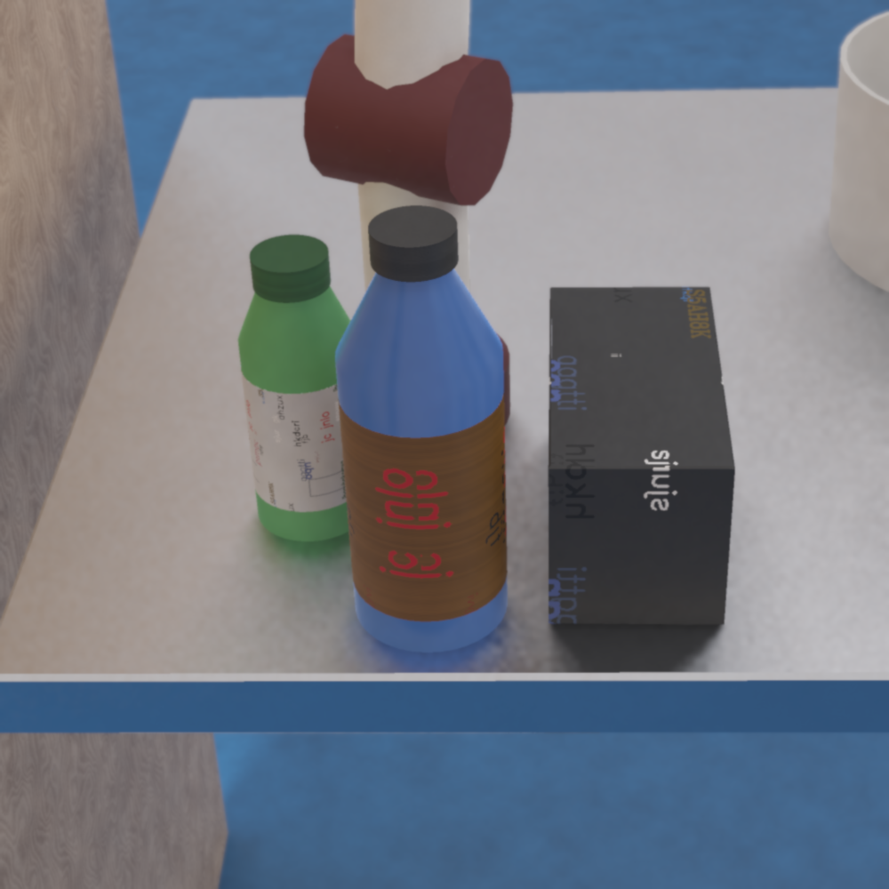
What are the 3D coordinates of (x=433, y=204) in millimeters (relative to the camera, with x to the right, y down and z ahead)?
(-4, -96, 715)

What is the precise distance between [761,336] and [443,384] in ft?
0.933

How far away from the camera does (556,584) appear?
2.190 ft

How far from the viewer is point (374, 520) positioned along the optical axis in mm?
641

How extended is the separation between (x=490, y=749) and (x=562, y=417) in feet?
3.029

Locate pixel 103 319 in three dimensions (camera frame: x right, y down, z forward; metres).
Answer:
(-0.202, -0.074, 1.061)

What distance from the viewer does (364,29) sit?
0.686 m

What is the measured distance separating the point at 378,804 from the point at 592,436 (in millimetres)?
904

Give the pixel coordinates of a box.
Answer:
[637,458]

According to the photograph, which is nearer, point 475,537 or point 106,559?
point 475,537

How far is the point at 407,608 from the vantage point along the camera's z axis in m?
0.657

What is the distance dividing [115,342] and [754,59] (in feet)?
6.781

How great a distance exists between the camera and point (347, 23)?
2929 millimetres

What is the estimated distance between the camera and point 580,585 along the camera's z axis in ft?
2.189

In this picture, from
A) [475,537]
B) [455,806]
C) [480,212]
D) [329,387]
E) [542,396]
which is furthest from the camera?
[455,806]

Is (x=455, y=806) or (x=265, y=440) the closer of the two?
(x=265, y=440)

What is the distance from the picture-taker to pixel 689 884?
1.414m

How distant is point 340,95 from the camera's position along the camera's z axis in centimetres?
69.7
